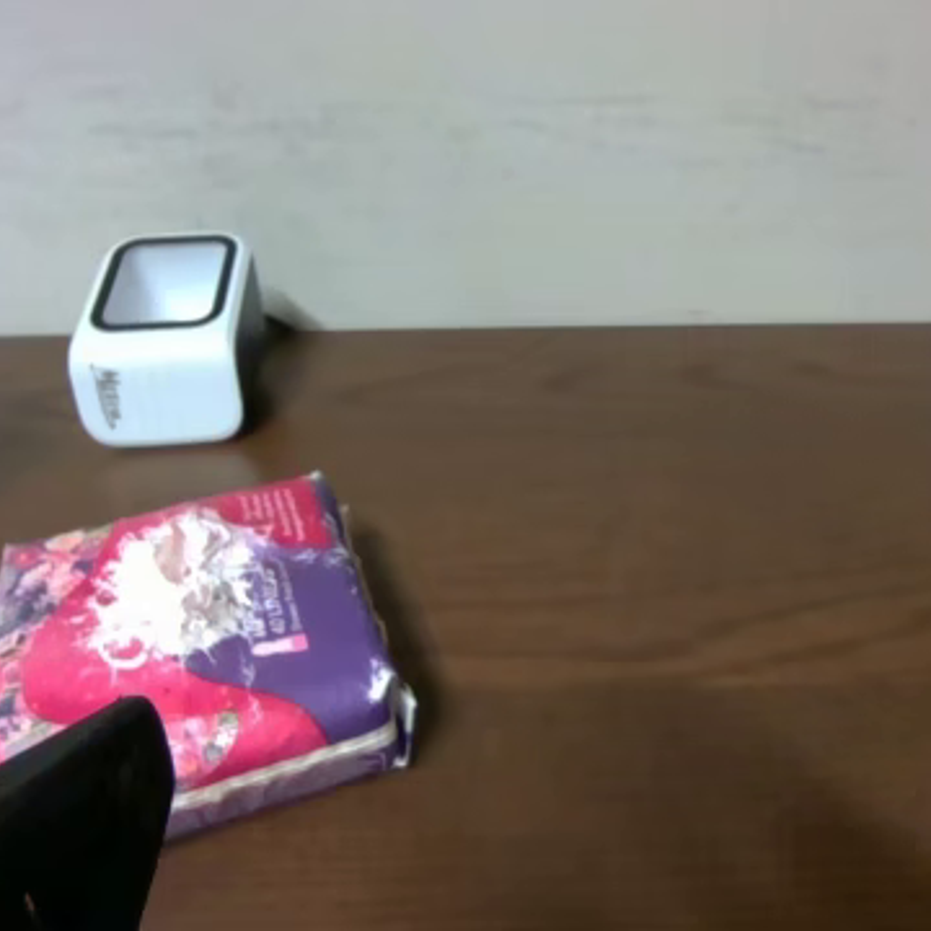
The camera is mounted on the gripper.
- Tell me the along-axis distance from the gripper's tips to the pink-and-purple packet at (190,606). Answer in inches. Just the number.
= 5.9
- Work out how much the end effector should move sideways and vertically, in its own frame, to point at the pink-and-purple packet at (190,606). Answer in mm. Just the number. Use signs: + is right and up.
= [-124, -82]
